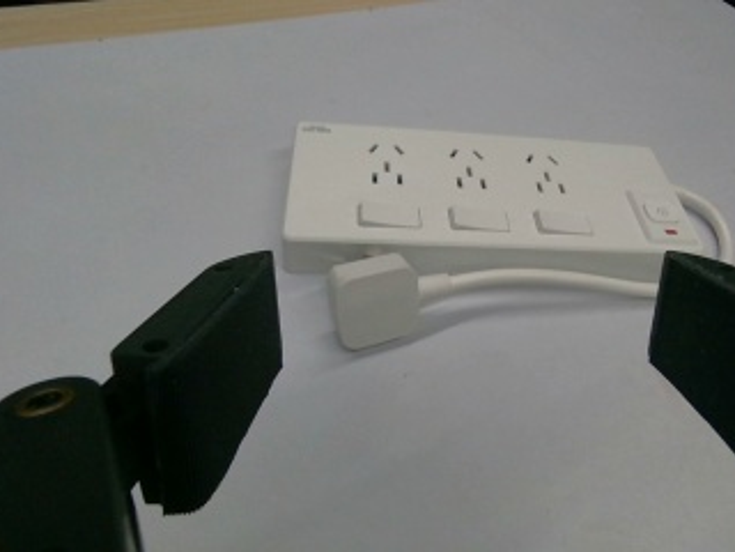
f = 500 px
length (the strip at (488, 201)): 20.4 cm
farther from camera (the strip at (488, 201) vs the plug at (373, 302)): the strip
